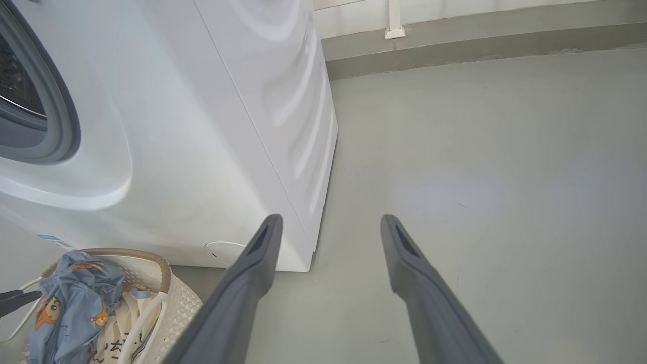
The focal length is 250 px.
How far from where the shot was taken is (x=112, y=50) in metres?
0.161

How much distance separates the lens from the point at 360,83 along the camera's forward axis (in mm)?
853

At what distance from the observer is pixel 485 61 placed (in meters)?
0.771

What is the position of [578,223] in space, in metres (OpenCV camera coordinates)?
(0.407, 0.070, 0.383)

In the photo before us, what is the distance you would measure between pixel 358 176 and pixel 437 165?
0.170m

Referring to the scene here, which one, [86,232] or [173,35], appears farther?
[86,232]

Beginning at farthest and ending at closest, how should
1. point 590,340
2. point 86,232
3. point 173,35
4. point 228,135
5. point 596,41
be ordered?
1. point 596,41
2. point 86,232
3. point 590,340
4. point 228,135
5. point 173,35

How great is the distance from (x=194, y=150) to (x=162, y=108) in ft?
0.142

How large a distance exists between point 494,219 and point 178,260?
1.856 feet

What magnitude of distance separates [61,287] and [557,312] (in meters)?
0.692

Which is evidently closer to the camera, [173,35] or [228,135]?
[173,35]

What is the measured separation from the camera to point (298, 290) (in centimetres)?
41.7

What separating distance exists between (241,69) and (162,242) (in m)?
0.324

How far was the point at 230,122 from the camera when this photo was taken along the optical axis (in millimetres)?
218

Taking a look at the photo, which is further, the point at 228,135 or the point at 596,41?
the point at 596,41

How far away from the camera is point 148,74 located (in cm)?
17.1

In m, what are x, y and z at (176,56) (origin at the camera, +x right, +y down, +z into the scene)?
(-0.098, -0.082, 0.164)

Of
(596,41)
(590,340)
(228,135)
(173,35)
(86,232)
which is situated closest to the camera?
(173,35)

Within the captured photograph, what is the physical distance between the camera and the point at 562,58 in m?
0.690

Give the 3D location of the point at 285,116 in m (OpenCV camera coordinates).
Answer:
(-0.049, -0.084, 0.330)

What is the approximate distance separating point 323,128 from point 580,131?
0.537 metres

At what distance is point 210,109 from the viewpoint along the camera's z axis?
0.637ft

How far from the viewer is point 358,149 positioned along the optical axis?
62.5cm
